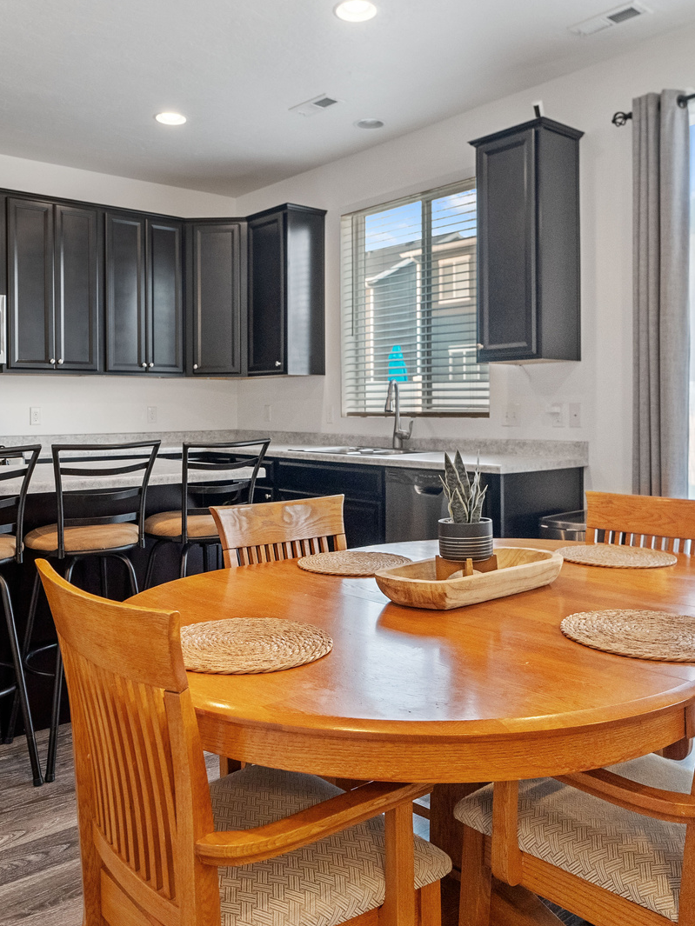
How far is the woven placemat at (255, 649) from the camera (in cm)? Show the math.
Edges: (180, 645), (331, 645)
Real size ≈ 25.0 cm
Apparent size = 331 - 180 = 151 px
Focal length ≈ 830 px
Depth = focal length · real size / apparent size = 830 · 25.0 / 151 = 137.4 cm
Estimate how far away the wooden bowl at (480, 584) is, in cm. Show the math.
Edges: (381, 591), (563, 561)
Real size ≈ 37.3 cm
Apparent size = √((563 - 381)² + (591 - 561)²) = 184 px
Depth = focal length · real size / apparent size = 830 · 37.3 / 184 = 168.3 cm
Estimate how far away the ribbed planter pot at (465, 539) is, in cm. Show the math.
Edges: (438, 538), (493, 538)
Real size ≈ 11.8 cm
Apparent size = 493 - 438 = 55 px
Depth = focal length · real size / apparent size = 830 · 11.8 / 55 = 178.1 cm
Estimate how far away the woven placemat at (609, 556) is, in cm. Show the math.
Edges: (557, 552), (677, 559)
Real size ≈ 30.4 cm
Apparent size = √((677 - 557)² + (559 - 552)²) = 120 px
Depth = focal length · real size / apparent size = 830 · 30.4 / 120 = 210.3 cm
